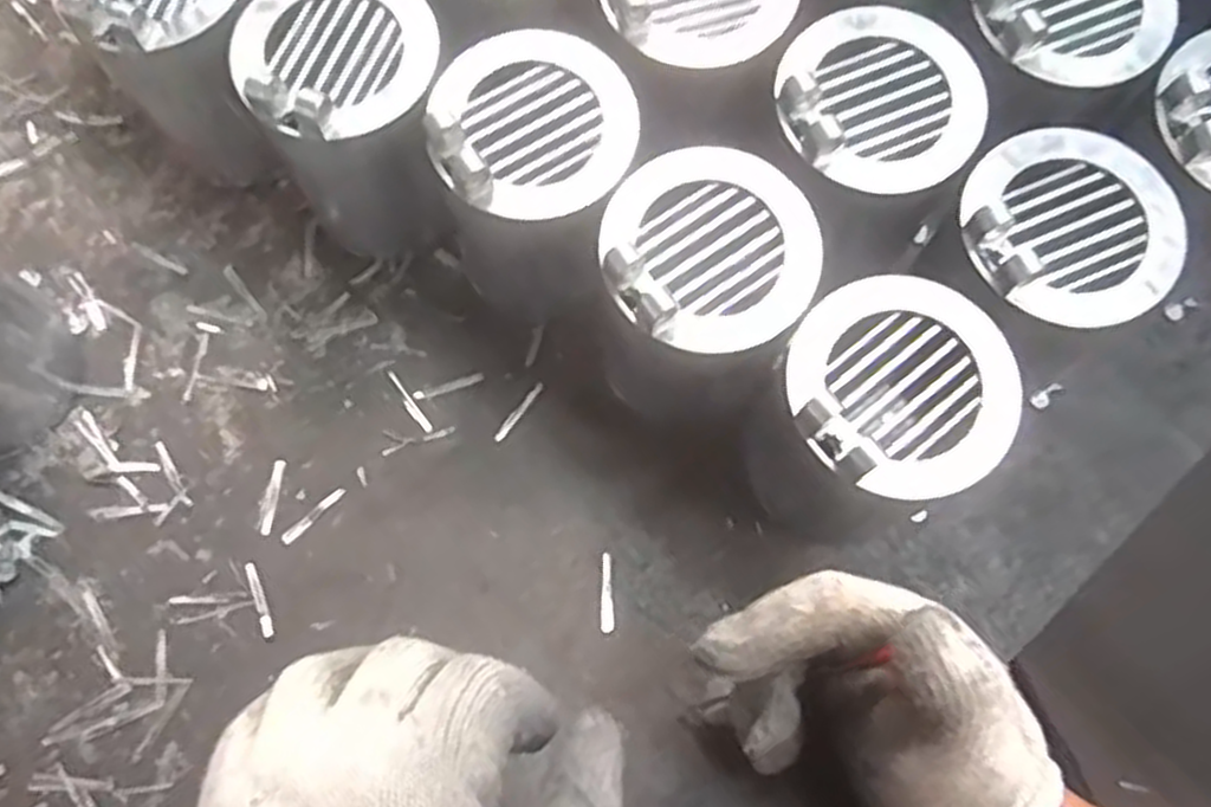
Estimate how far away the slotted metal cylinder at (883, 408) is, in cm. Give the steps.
Edge pixels: (750, 408), (1023, 408)
True size ≈ 11.7 cm
Size in the image = 1023 − 750 = 273 px
Focal length ≈ 940 px
Depth = focal length × true size ÷ size in the image = 940 × 11.7 ÷ 273 = 40.3 cm
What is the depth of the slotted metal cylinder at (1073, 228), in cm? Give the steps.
Edge pixels: (959, 225), (1186, 225)
True size ≈ 9.1 cm
Size in the image = 1186 − 959 = 227 px
Depth = focal length × true size ÷ size in the image = 940 × 9.1 ÷ 227 = 37.7 cm
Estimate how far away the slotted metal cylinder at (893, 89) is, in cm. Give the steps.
Edge pixels: (774, 101), (988, 101)
True size ≈ 9.0 cm
Size in the image = 988 − 774 = 214 px
Depth = focal length × true size ÷ size in the image = 940 × 9.0 ÷ 214 = 39.5 cm
